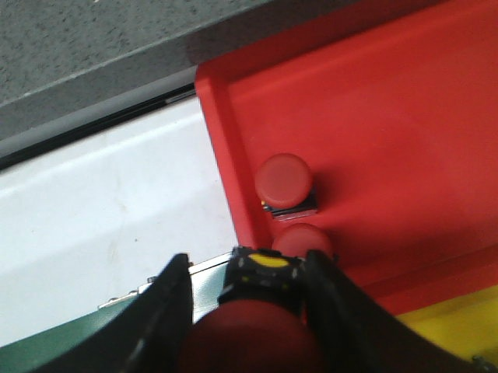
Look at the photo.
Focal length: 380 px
For it to be horizontally centred in the picture, the red tray at (387, 109) would have to travel to the left.
If the robot picked up the red-capped button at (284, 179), it would carry it to the red tray at (387, 109) by moving it to the right in the frame.
Vertical direction in the photo, the red tray at (387, 109) to the red-capped button: down.
